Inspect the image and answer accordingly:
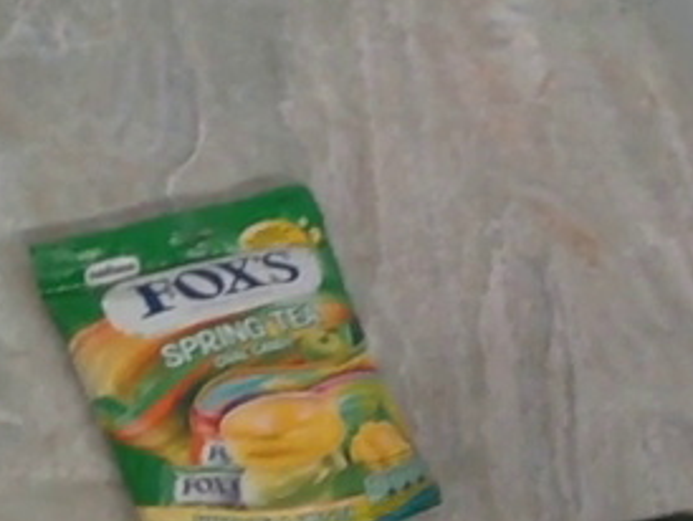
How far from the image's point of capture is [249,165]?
49.6 cm

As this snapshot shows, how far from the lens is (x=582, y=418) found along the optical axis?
50.6cm

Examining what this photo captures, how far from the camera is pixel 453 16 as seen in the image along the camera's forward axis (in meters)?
0.608

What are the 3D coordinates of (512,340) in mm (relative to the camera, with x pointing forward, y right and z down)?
(511, 86, 42)

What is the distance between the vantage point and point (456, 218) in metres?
0.534

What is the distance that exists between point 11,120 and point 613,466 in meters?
0.335

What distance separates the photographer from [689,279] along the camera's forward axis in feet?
1.928

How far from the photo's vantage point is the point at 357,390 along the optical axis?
16.73 inches

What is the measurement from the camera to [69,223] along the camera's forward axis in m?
0.442

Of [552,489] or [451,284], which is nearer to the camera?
[552,489]

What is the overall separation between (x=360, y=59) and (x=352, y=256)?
12.6 centimetres

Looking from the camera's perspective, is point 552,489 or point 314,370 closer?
point 314,370

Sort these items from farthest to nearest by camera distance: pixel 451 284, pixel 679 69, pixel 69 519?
pixel 679 69
pixel 451 284
pixel 69 519

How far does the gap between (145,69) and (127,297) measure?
0.440 feet

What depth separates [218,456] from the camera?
1.273 feet

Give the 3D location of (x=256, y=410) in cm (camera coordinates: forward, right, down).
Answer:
(40.2, -3.6, 6.1)

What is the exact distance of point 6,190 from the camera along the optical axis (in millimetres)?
438

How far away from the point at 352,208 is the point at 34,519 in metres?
0.218

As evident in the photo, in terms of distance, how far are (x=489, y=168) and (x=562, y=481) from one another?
7.17 inches

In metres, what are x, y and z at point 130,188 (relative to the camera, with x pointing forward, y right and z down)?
(0.463, -0.098, -0.032)

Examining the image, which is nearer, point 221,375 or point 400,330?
point 221,375

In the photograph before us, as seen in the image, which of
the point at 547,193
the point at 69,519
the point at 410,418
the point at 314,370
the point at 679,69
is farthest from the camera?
the point at 679,69

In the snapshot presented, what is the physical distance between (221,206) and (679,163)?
32.2 centimetres
